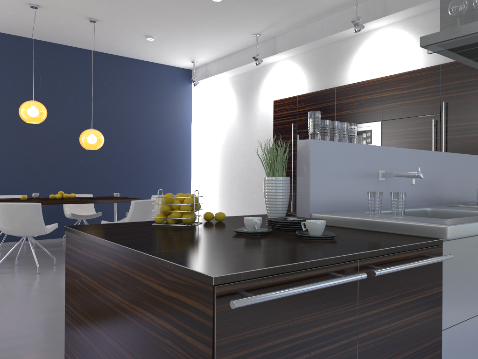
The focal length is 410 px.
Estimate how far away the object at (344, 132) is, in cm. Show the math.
Edges: (343, 122), (343, 142)
Real size ≈ 11.9 cm
Size in the image = 142 - 122 = 20 px
Depth = focal length · real size / size in the image = 410 · 11.9 / 20 = 243.9 cm
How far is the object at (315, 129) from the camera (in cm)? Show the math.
Edges: (314, 117), (314, 139)
Real size ≈ 12.0 cm
Size in the image = 139 - 117 = 22 px
Depth = focal length · real size / size in the image = 410 · 12.0 / 22 = 223.6 cm
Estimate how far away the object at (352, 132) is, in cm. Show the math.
Edges: (352, 123), (351, 142)
Real size ≈ 11.8 cm
Size in the image = √((352 - 351)² + (142 - 123)²) = 19 px
Depth = focal length · real size / size in the image = 410 · 11.8 / 19 = 254.6 cm
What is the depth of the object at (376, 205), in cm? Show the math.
Edges: (375, 191), (374, 216)
Real size ≈ 11.9 cm
Size in the image = √((375 - 374)² + (216 - 191)²) = 25 px
Depth = focal length · real size / size in the image = 410 · 11.9 / 25 = 195.2 cm
